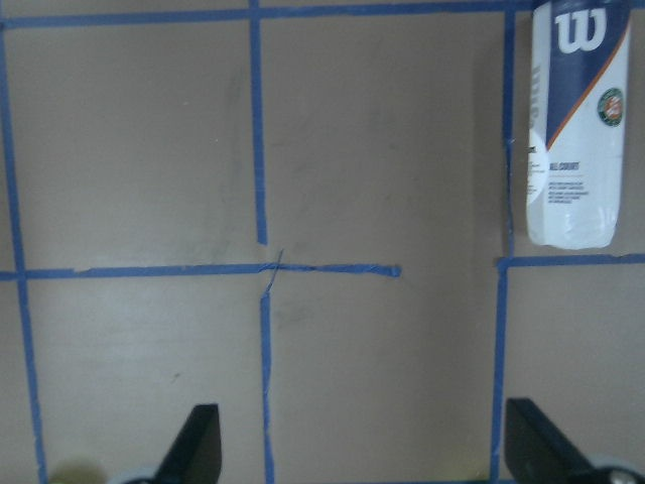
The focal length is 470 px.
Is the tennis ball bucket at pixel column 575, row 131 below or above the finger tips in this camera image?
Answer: Above.
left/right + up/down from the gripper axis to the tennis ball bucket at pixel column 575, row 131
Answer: 194 millimeters to the right / 126 millimeters up.
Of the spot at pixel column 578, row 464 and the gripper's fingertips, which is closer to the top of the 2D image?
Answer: The gripper's fingertips.
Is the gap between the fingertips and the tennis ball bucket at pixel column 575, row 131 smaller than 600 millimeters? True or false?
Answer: True.
